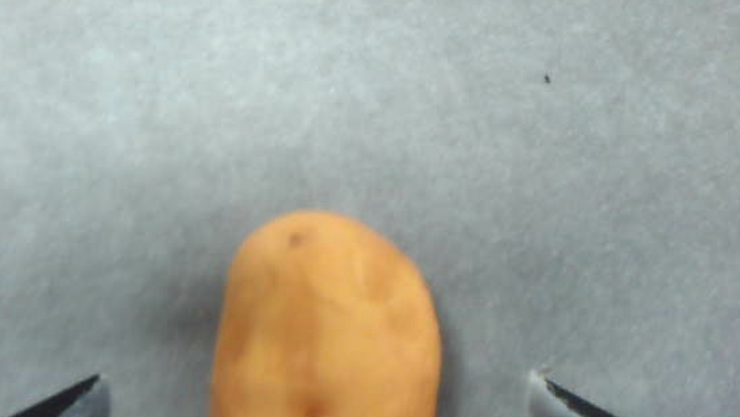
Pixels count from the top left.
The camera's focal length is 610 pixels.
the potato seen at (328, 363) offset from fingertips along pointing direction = 0.5 centimetres
